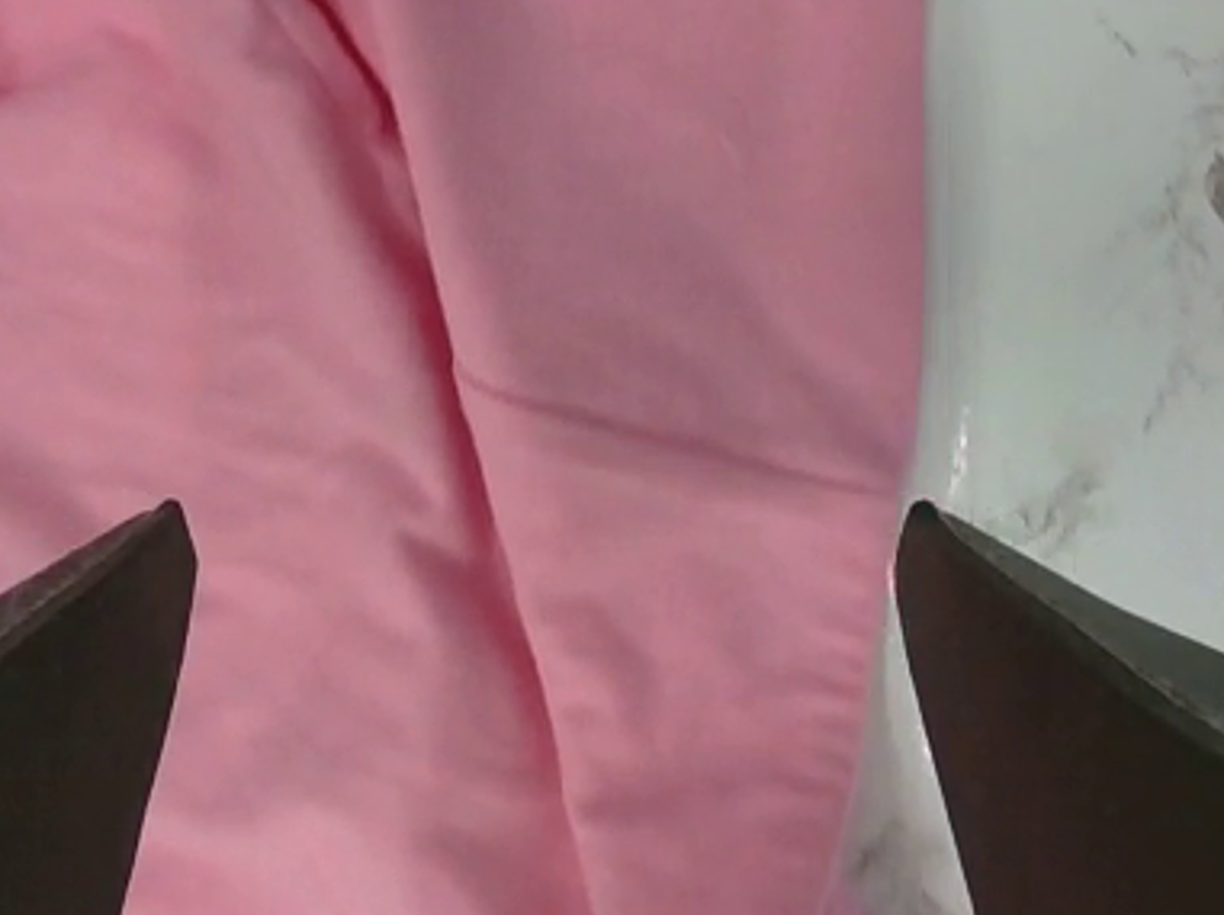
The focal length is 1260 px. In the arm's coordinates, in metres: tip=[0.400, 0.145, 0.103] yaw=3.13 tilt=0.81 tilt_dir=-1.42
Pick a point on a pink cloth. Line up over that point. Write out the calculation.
Pink cloth: at (409, 187)
Spot straight below the gripper: (624, 446)
Gap right in the picture: about -0.041 m
Gap up in the picture: about 0.049 m
Picture right, in the arm's axes = (cos(yaw), sin(yaw)) = (cos(3.13), sin(3.13)) = (-1.000, 0.012)
Picture up, in the arm's axes = (-sin(yaw), cos(yaw)) = (-0.012, -1.000)
Move = gap right * picture right + gap up * picture up = -0.041 * (-1.000, 0.012) + 0.049 * (-0.012, -1.000) = (0.040, -0.049) m
Goal = tip + move = (0.400, 0.145) + (0.040, -0.049) = (0.440, 0.096) m
Distance to move = sqrt(0.040^2 + (-0.049)^2) = 0.063 m
Lined up before the move (within 0.02 m)? 0.063 >= 0.02, so no
